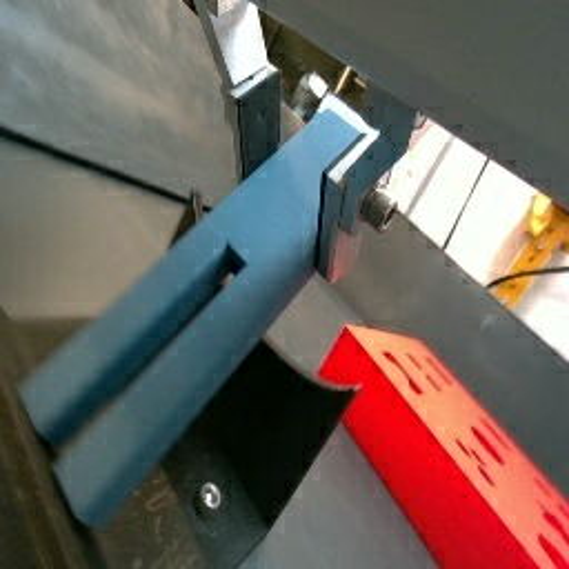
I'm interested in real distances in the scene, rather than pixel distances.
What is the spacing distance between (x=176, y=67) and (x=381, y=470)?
408mm

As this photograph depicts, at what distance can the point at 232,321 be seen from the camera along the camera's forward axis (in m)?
0.16

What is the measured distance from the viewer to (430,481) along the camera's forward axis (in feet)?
0.82

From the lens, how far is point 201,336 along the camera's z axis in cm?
16.0

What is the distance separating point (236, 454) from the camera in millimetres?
172

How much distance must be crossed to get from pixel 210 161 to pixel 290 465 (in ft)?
1.23

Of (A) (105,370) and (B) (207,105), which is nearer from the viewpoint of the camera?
(A) (105,370)

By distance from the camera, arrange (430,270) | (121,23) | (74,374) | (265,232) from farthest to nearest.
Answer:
1. (430,270)
2. (121,23)
3. (265,232)
4. (74,374)

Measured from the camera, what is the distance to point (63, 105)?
0.30 metres

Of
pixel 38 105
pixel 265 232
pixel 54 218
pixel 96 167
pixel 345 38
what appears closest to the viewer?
pixel 345 38

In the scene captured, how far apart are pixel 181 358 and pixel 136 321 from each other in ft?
0.09

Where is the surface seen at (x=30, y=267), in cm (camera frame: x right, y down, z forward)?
(-13.8, -0.7, 19.1)

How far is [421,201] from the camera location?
63.3 cm

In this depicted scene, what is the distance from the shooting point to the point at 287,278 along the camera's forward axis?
174mm

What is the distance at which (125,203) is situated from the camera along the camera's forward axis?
0.32 m

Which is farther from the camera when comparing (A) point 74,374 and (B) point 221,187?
(B) point 221,187

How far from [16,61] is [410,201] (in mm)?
572

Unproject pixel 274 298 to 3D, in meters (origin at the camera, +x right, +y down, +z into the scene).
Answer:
(-0.002, 0.005, 0.170)

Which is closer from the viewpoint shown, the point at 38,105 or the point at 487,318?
the point at 38,105

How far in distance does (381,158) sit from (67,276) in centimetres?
18.3

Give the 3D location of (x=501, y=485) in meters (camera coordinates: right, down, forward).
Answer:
(0.174, 0.118, 0.268)

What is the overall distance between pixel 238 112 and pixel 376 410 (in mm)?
202

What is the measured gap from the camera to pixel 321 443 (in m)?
0.15
